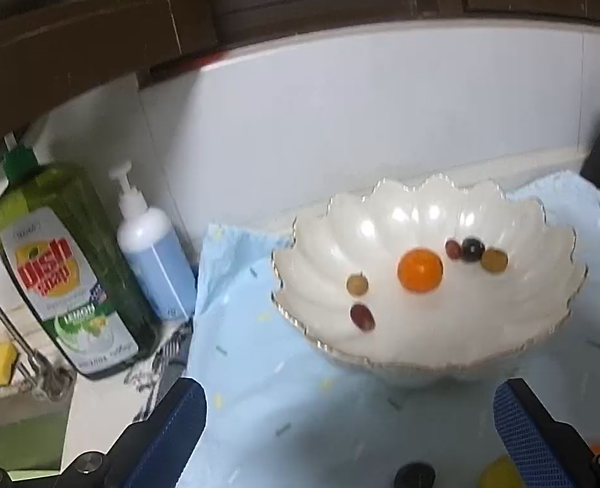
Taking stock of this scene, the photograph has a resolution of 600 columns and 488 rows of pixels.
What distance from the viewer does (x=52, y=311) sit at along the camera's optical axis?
0.32 m

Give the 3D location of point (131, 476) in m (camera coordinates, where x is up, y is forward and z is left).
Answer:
(-0.048, 0.067, 0.037)

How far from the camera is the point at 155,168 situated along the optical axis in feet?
1.31

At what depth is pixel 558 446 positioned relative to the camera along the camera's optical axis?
6.6 cm

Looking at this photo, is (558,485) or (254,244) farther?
(254,244)

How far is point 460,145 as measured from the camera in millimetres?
463

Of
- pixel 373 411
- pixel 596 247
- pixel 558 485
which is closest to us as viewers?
pixel 558 485

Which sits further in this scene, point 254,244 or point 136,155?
point 254,244

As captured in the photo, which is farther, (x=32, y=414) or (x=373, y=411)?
(x=32, y=414)

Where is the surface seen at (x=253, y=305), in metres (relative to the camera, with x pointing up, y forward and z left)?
(-0.065, 0.417, 0.050)

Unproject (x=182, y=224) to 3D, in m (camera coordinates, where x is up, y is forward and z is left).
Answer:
(0.024, 0.440, 0.136)

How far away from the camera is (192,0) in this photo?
0.32 meters

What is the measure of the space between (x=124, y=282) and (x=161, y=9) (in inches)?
10.11

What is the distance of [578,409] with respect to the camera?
0.733 feet

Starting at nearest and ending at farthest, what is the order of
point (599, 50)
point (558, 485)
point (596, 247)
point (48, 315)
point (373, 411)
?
point (558, 485) → point (373, 411) → point (48, 315) → point (596, 247) → point (599, 50)

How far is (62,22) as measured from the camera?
20.6cm

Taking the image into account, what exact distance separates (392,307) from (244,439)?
18.4 cm

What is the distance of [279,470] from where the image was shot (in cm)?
25.0

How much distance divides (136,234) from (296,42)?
9.90 inches

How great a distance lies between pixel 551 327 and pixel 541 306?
7.3 cm

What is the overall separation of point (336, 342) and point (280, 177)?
0.20 m

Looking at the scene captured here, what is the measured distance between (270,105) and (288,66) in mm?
46

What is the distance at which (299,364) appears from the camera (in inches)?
13.20
